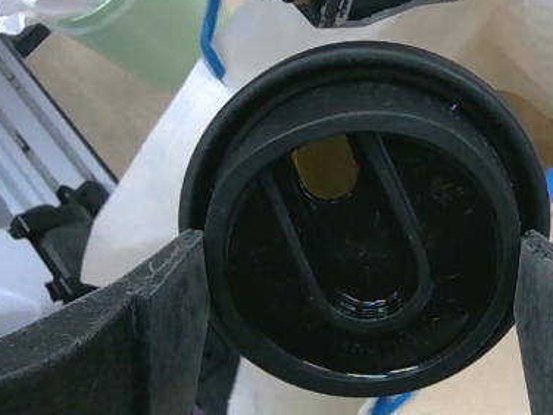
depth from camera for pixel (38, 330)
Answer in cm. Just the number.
9.6

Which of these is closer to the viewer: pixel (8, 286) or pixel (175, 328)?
pixel (175, 328)

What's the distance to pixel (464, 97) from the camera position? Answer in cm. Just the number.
13.7

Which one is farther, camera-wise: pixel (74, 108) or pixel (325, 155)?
pixel (74, 108)

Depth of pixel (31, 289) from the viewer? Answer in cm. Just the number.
40.5

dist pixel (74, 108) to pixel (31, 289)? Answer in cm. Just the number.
26.0

